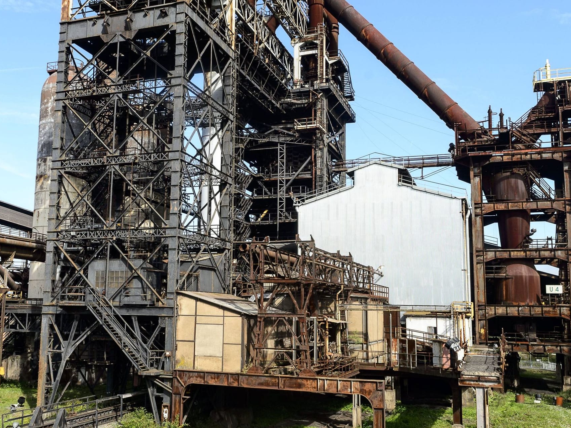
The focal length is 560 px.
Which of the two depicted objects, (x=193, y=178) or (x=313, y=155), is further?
(x=313, y=155)

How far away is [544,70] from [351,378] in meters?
29.6

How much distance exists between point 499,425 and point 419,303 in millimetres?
12972

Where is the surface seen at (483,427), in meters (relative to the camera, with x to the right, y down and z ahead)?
(8.04, 8.68, 23.02)

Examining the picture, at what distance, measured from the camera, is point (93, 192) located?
35508mm

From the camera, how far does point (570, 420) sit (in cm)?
2965

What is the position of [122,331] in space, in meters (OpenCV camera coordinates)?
(-8.07, 5.82, 27.92)

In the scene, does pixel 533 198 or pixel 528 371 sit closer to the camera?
pixel 533 198

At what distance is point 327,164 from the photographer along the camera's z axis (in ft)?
165

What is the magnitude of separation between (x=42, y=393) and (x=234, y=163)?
21.6 m

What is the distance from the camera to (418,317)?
37526 millimetres

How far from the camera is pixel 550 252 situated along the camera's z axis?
40.7 m

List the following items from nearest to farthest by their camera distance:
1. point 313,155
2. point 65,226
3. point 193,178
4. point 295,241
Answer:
1. point 295,241
2. point 65,226
3. point 193,178
4. point 313,155

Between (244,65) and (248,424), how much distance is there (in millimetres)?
25780

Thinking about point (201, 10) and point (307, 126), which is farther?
point (307, 126)

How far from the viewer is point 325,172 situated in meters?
48.5

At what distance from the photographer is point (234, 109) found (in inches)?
1476

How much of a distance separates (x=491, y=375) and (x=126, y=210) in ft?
68.0

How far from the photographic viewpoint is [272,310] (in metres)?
28.6

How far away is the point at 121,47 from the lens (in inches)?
1358

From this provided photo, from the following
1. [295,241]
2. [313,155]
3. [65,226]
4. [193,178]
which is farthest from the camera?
[313,155]

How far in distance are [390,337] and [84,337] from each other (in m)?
15.9

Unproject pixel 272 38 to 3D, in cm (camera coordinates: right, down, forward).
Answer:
(-119, -1551, 4987)
